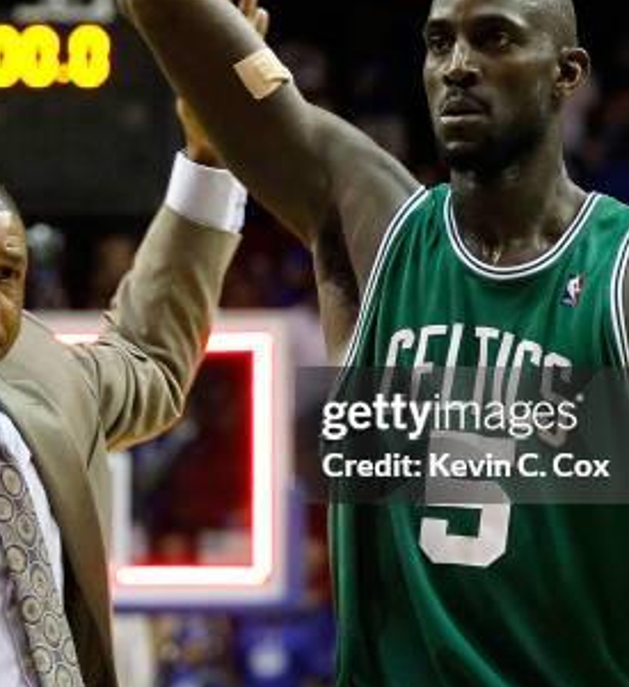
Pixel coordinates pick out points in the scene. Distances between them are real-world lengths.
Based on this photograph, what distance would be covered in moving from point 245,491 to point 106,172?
67.4 inches

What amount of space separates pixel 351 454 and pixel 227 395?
517 centimetres

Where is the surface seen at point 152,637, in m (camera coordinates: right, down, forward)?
(-0.67, 1.21, 11.72)

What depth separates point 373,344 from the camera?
401 centimetres

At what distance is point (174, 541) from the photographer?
26.6 feet

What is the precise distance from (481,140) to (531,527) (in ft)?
1.76

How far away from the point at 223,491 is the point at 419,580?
484cm

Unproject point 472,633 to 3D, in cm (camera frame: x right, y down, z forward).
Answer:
(21, 39, 386)

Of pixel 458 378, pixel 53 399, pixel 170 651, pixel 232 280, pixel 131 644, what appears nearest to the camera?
pixel 458 378

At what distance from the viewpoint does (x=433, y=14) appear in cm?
392

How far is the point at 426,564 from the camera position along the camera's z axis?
390 cm

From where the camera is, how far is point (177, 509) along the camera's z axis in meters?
8.75

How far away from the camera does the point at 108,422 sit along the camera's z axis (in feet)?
16.3

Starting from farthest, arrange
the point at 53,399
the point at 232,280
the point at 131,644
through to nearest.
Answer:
the point at 232,280 > the point at 131,644 > the point at 53,399

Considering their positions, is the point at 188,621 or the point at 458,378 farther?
the point at 188,621

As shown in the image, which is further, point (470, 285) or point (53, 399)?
point (53, 399)

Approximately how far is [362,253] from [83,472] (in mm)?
786

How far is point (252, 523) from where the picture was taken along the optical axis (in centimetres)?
729

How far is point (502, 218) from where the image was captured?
402cm

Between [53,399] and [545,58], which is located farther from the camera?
[53,399]

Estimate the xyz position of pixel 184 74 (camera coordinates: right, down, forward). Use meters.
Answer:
(-0.19, -0.40, 4.20)

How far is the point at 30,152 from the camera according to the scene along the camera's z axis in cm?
916

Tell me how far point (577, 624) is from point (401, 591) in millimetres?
250
